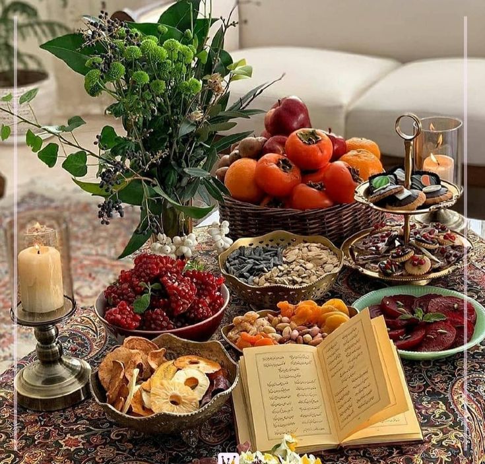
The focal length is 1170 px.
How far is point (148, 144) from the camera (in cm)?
185.6
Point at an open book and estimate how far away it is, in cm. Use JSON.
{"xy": [326, 391], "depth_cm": 158.0}
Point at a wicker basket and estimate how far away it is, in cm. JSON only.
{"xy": [298, 220], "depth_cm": 199.7}
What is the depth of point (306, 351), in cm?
162.2
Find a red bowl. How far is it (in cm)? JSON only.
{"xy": [181, 332], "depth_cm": 166.8}
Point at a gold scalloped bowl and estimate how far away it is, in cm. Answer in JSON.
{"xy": [171, 418], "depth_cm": 148.6}
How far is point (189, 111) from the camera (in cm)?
183.8
